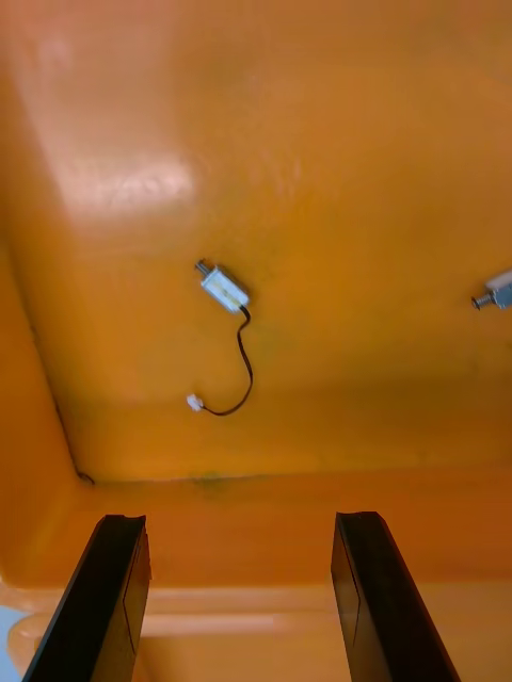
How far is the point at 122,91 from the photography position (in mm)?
172

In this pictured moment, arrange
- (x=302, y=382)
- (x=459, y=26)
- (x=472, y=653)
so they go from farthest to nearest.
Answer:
(x=472, y=653)
(x=302, y=382)
(x=459, y=26)

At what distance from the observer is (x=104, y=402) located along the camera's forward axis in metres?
0.225

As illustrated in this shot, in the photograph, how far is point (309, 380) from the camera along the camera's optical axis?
0.212 m

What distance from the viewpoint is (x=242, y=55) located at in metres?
0.164

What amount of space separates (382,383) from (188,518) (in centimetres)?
12.1

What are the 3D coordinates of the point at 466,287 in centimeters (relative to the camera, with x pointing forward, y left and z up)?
(18.9, -10.0, 2.0)

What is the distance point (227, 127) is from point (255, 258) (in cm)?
5.6

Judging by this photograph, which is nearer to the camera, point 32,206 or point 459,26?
point 459,26

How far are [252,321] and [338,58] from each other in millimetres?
115

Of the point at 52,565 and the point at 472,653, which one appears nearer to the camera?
the point at 52,565

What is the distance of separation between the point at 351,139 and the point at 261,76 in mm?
44

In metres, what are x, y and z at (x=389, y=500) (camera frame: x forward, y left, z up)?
(0.210, -0.073, -0.086)

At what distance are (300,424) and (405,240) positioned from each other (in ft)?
0.345

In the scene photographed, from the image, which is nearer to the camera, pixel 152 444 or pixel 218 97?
pixel 218 97

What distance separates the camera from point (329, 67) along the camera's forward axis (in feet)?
0.536

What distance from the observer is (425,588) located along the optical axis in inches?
6.64

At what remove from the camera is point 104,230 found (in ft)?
0.632

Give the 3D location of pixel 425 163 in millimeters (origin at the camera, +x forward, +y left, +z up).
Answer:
(172, -74, 69)

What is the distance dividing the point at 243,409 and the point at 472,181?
5.85 inches

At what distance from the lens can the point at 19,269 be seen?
20.3 centimetres

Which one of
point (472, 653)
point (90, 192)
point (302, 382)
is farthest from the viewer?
point (472, 653)

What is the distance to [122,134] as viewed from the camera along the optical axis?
0.178 metres
